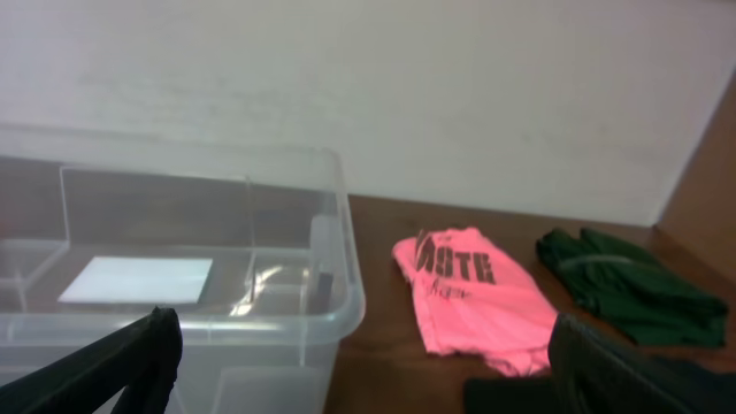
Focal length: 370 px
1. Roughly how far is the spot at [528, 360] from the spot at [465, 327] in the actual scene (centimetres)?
5.9 centimetres.
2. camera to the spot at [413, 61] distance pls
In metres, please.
0.547 metres.
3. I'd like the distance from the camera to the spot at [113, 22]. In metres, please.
0.523 metres.
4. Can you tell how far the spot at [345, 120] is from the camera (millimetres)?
583 millimetres.
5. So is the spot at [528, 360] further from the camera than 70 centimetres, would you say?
No.
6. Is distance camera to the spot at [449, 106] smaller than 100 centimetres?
Yes.
